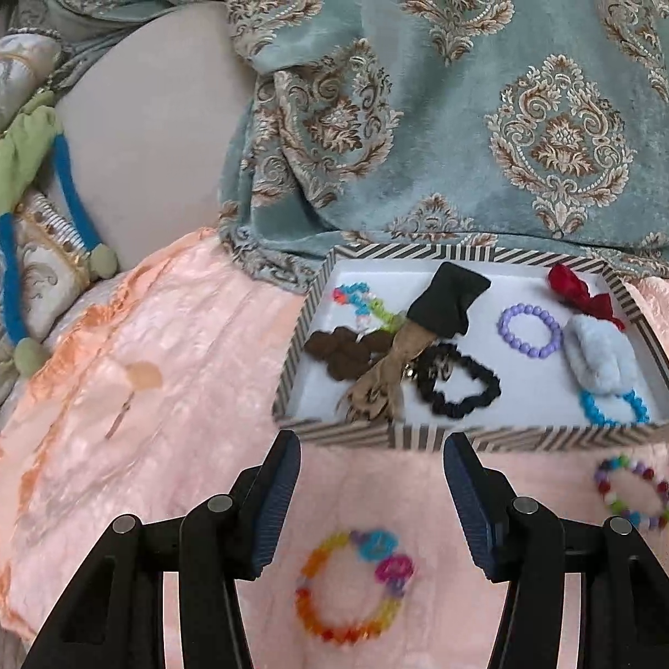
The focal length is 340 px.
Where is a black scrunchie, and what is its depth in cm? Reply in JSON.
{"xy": [440, 356], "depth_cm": 26.7}
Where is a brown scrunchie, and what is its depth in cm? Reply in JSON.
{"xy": [348, 358], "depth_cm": 27.0}
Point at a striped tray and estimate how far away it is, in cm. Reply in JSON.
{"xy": [538, 413], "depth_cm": 24.0}
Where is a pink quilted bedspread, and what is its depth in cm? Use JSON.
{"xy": [189, 336], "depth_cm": 33.9}
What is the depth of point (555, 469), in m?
0.207
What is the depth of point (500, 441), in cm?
20.7
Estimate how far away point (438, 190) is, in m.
0.386
